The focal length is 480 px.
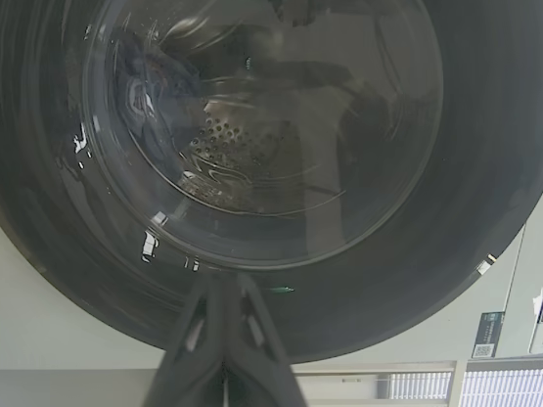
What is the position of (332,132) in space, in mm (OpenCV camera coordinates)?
(53, -61, 418)

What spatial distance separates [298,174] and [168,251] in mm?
139

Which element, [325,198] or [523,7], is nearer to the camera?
[523,7]

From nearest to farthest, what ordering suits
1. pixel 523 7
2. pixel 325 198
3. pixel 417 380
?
1. pixel 523 7
2. pixel 325 198
3. pixel 417 380

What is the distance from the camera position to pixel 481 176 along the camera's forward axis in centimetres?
38.2

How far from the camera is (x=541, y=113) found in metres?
0.35

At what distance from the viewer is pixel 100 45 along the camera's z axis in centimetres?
37.0

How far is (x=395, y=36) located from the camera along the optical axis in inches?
14.79

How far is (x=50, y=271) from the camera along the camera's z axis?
404 mm

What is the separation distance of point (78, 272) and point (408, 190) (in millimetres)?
294

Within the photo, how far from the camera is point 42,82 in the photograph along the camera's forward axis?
350 mm

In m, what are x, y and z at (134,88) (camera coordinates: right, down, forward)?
(-0.117, -0.098, 0.398)

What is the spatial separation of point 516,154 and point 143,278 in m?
0.32

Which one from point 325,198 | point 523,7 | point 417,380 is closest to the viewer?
point 523,7

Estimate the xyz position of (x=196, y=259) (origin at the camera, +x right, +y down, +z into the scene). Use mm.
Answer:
(-69, 53, 437)

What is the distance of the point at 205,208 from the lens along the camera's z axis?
0.45 m

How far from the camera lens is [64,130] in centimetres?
37.3

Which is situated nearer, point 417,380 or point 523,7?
point 523,7

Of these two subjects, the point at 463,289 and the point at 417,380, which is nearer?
the point at 463,289

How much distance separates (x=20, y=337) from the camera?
1.681 feet

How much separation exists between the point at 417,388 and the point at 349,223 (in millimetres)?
1358

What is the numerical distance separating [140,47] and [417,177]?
0.831 feet

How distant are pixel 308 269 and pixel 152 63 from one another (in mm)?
227
